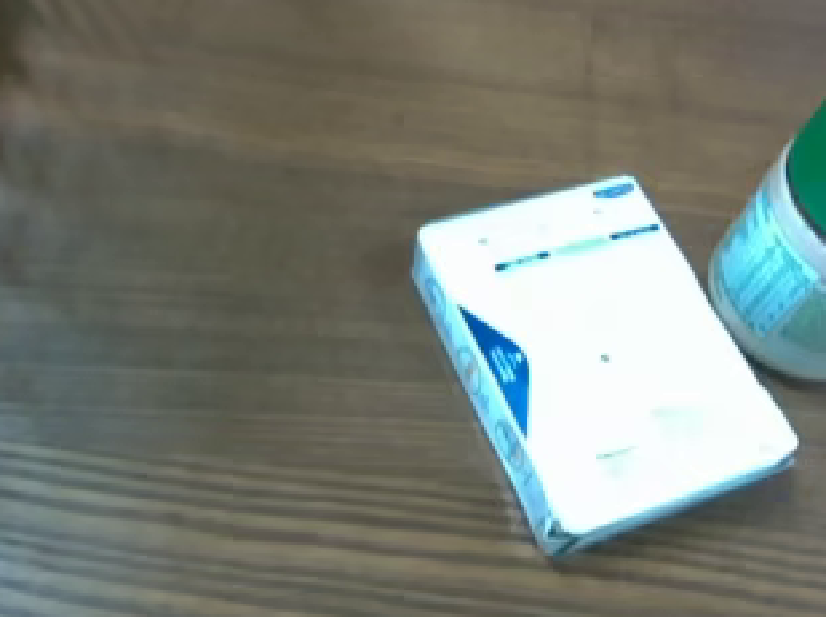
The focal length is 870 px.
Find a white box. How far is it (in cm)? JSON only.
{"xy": [632, 420], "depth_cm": 25.2}
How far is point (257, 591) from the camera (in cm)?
24.2
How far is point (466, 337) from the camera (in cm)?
26.3
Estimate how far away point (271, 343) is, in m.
0.28
